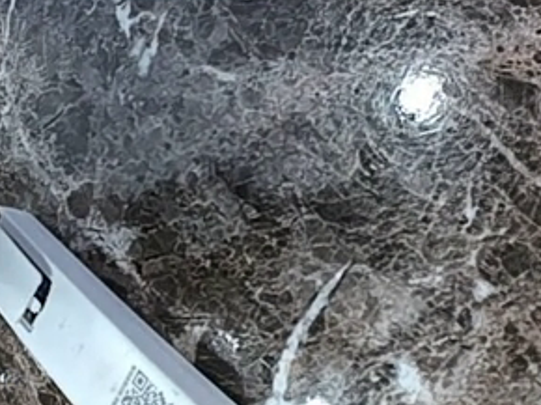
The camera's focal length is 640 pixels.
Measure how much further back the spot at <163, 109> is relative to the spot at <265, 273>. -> 1.6 in
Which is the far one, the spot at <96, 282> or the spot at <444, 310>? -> The spot at <96, 282>
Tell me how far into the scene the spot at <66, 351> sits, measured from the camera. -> 8.5 in
